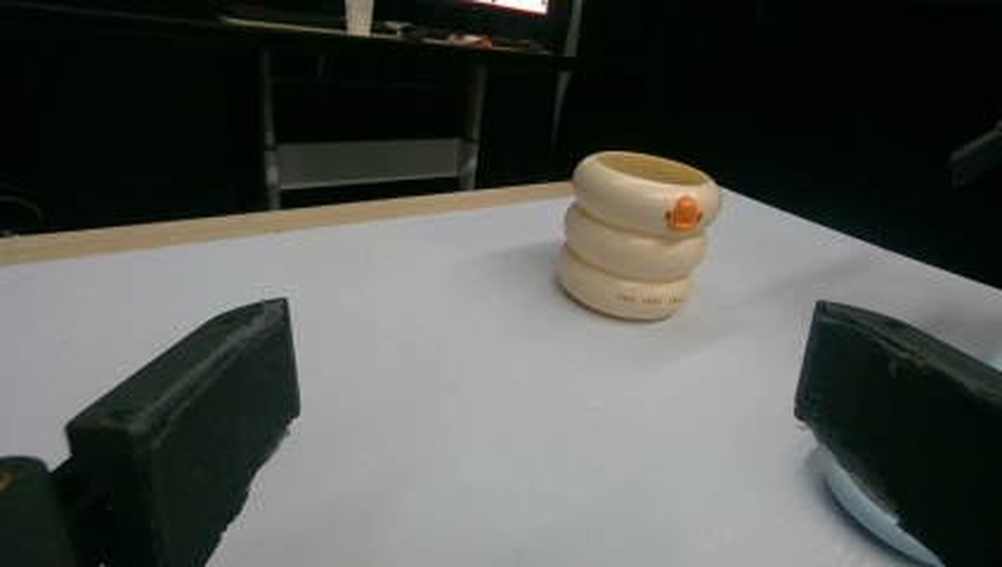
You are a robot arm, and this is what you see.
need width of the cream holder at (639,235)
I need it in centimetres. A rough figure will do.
Probably around 10 centimetres.
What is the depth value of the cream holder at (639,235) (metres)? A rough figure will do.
About 0.33 metres from the camera.
